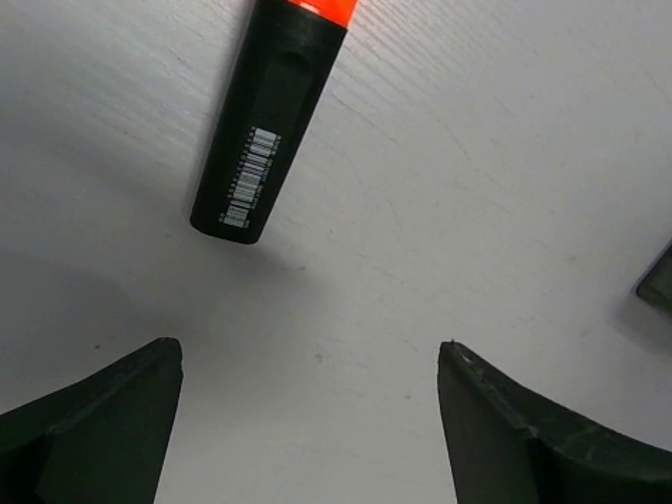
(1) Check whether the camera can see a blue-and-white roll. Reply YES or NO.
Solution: NO
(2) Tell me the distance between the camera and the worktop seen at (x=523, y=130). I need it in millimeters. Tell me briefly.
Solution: That's 217 millimetres.
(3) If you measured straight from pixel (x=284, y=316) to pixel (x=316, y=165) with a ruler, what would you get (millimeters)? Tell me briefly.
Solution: It's about 60 millimetres.
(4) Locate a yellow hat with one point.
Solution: There isn't a yellow hat in this view.
